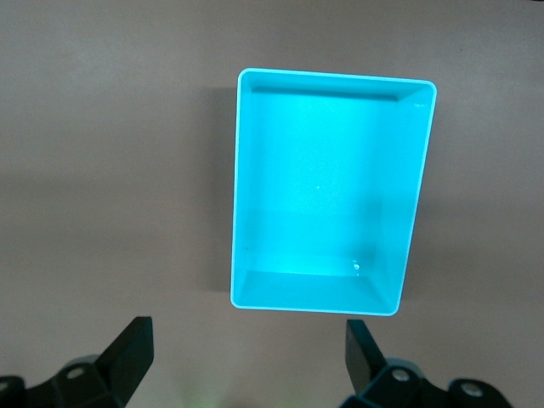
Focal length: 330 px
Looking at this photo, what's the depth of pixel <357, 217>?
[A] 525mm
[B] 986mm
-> [A] 525mm
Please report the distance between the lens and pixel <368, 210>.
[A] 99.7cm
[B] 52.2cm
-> [B] 52.2cm
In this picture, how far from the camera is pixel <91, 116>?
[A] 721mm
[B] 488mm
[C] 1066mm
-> [B] 488mm
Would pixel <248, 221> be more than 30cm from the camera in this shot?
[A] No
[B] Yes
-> [B] Yes
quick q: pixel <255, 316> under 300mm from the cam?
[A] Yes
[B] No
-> [B] No
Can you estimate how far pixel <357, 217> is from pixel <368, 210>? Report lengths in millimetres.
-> 20mm.
